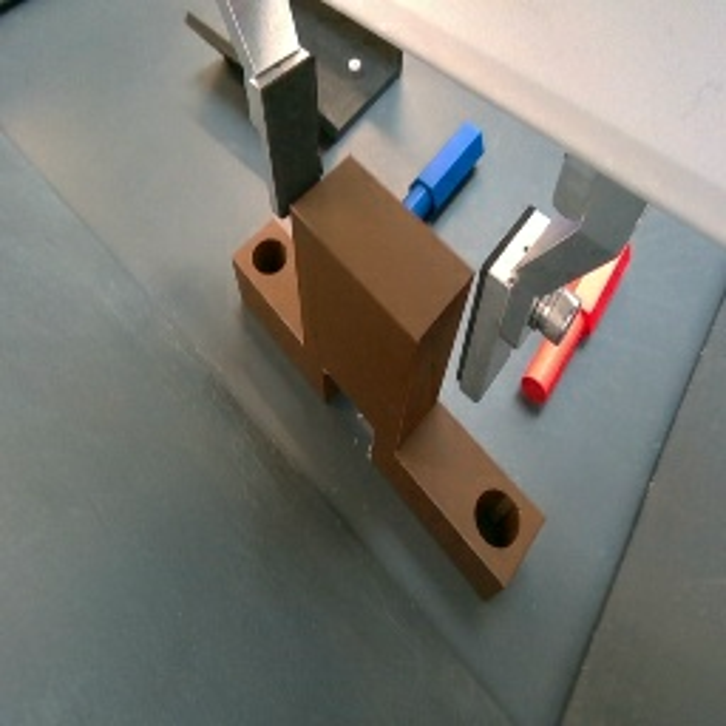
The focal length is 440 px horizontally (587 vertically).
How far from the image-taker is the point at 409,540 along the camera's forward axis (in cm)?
21.3

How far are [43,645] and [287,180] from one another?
125mm

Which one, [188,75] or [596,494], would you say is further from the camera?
[188,75]

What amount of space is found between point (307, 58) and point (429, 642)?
16.8 centimetres

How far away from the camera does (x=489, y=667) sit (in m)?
0.193

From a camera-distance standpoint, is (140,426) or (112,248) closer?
(140,426)

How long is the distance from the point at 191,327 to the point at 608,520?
237mm

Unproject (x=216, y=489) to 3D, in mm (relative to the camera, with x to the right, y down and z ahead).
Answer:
(-56, 38, 178)

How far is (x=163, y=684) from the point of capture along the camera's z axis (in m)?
0.118

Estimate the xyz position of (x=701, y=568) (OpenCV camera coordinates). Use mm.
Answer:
(143, 64, 181)

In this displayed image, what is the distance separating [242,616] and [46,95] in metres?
0.352

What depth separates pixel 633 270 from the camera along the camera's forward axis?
0.908ft

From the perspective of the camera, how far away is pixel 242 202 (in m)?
0.296

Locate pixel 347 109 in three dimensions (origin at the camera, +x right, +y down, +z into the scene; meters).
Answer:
(-0.005, -0.139, 0.322)

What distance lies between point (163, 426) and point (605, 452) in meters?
0.218

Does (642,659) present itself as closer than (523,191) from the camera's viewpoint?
Yes

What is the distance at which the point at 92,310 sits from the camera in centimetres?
21.8

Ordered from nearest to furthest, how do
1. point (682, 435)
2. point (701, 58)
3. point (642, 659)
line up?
point (701, 58), point (642, 659), point (682, 435)

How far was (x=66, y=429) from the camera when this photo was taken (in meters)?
0.161

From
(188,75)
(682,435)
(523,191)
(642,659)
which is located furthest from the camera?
(188,75)

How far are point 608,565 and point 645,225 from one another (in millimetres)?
178

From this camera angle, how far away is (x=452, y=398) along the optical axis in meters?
0.242

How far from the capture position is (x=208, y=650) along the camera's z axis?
13.1 centimetres
